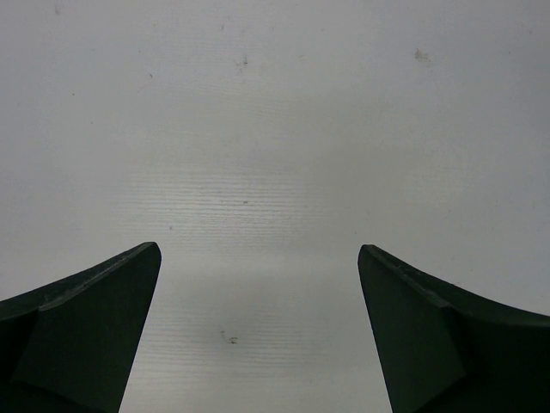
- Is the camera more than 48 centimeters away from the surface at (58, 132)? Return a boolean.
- False
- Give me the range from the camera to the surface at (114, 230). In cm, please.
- Roughly 30.9 centimeters.
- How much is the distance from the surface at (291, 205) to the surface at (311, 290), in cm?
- That's roughly 8.4 centimeters.
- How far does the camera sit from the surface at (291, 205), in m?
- About 0.329 meters.
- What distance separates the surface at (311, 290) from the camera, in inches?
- Maybe 12.6 inches.
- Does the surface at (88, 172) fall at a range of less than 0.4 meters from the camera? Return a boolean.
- True
